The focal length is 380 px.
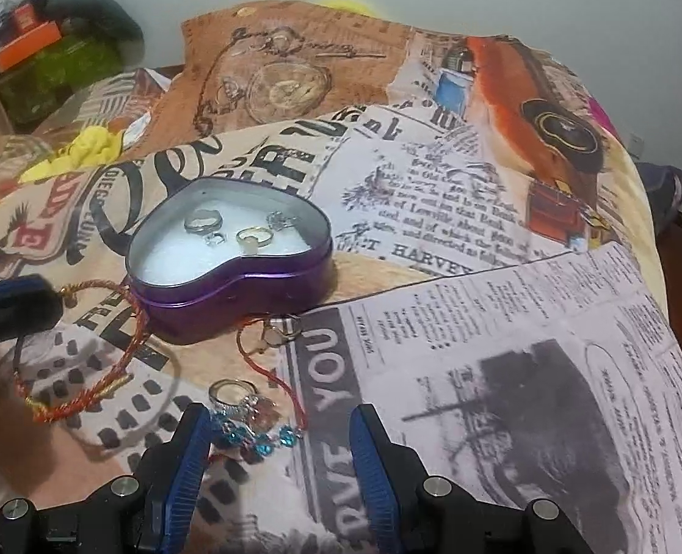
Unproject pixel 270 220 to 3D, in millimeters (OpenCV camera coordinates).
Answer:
(-37, -31, 202)

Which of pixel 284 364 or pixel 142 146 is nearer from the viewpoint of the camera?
pixel 284 364

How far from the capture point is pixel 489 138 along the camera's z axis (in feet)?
1.43

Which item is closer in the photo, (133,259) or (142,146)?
(133,259)

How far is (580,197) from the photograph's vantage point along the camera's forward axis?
42.9 cm

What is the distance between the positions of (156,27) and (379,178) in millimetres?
1621

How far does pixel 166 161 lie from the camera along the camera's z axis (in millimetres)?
297

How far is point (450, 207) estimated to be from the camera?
0.24 m

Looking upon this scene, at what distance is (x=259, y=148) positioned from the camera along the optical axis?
0.897ft

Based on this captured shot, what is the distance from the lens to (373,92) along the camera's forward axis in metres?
0.43

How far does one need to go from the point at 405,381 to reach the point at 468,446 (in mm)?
40

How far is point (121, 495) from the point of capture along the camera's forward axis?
0.200 ft

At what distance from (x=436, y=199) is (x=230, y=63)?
0.44 m

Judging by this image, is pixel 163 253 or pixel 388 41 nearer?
pixel 163 253

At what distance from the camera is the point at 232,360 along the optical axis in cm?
16.2

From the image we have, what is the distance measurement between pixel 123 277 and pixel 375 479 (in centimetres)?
19.3

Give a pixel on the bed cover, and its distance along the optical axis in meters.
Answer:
(502, 346), 0.172 meters

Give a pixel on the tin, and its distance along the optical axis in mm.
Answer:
(239, 291), 166 mm

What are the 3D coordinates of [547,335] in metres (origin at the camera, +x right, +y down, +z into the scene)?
(0.111, 0.027, 0.177)
